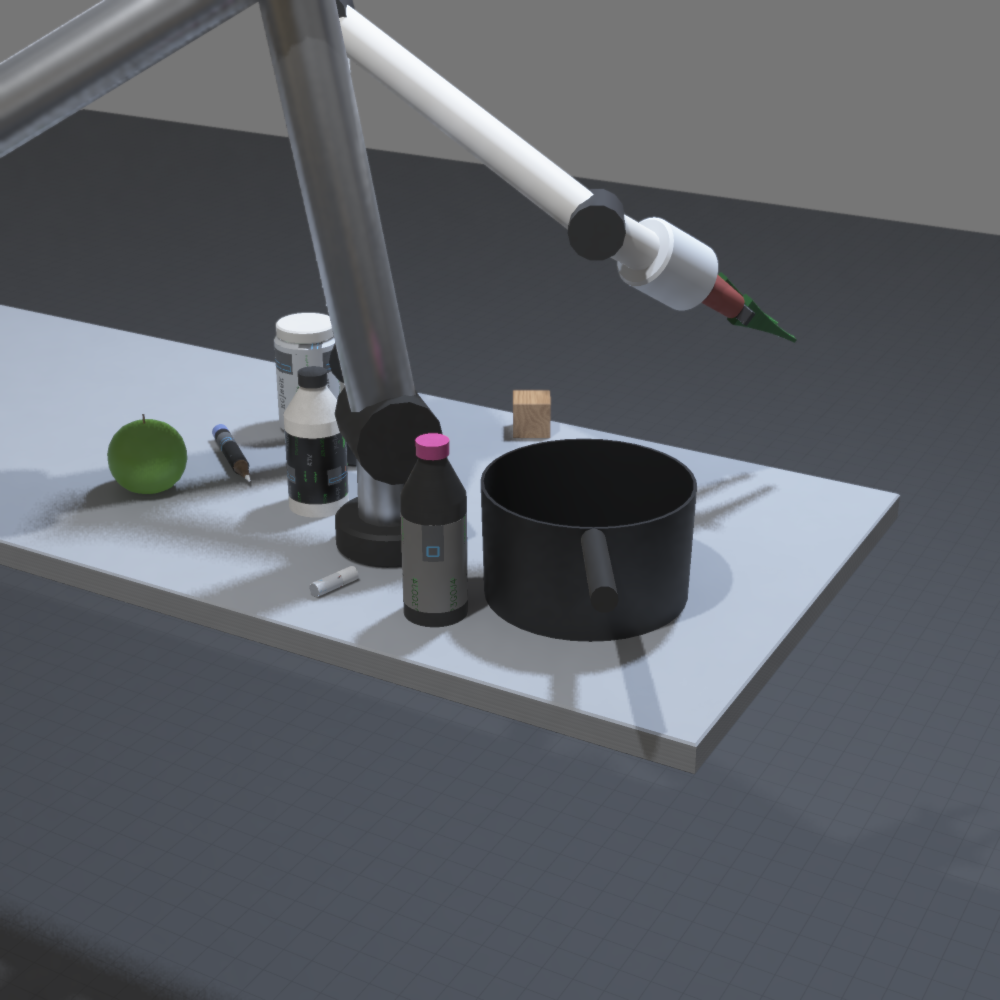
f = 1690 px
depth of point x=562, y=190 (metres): 1.58
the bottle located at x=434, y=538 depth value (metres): 1.50
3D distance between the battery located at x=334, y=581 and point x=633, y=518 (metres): 0.30
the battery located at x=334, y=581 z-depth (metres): 1.60
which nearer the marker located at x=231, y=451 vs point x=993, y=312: marker located at x=231, y=451
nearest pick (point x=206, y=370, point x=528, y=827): point x=206, y=370
